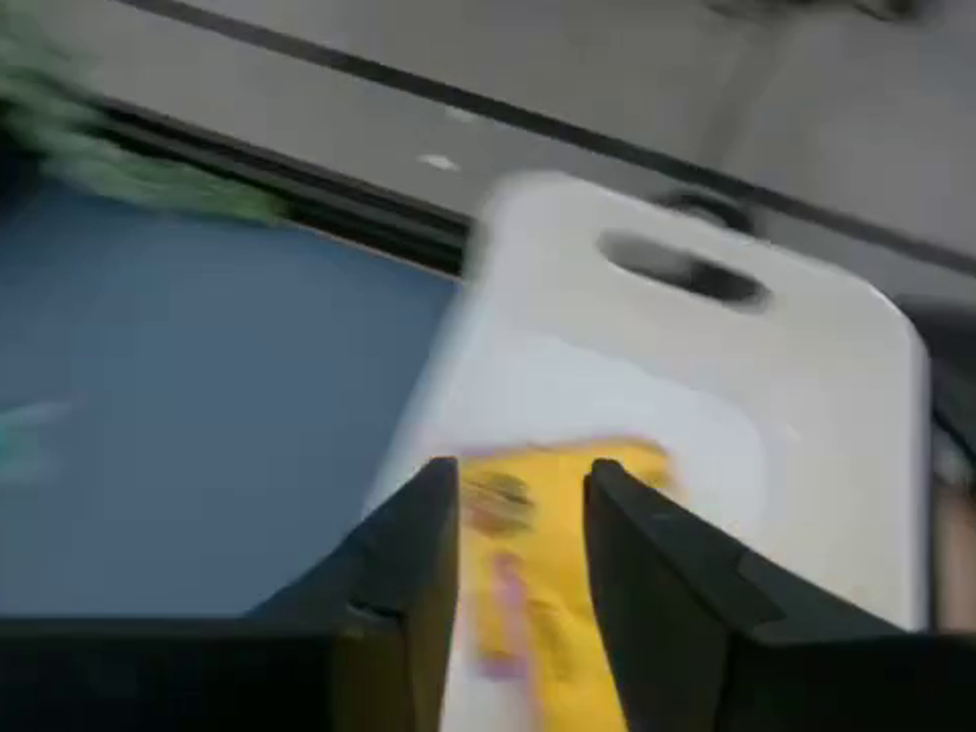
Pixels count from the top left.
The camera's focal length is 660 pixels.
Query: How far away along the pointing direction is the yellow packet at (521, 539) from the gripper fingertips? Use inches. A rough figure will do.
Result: About 4 in
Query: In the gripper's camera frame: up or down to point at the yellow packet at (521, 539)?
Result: Down
